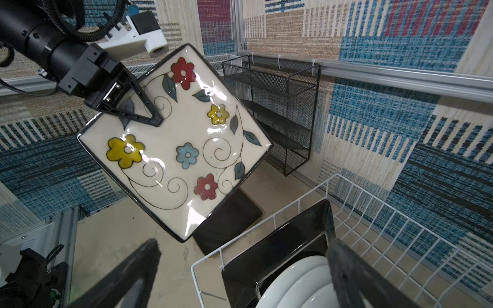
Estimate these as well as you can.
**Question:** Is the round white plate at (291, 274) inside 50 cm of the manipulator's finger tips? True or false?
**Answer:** True

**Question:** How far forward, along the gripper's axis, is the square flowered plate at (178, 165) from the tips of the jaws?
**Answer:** Approx. 17.7 cm

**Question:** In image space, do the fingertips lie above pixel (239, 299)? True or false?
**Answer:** True

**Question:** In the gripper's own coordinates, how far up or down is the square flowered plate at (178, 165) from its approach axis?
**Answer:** 5.4 cm down

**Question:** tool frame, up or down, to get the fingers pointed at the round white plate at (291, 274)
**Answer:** Down

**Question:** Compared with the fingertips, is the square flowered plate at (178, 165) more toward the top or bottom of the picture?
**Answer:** Top

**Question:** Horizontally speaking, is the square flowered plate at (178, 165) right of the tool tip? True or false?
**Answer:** False

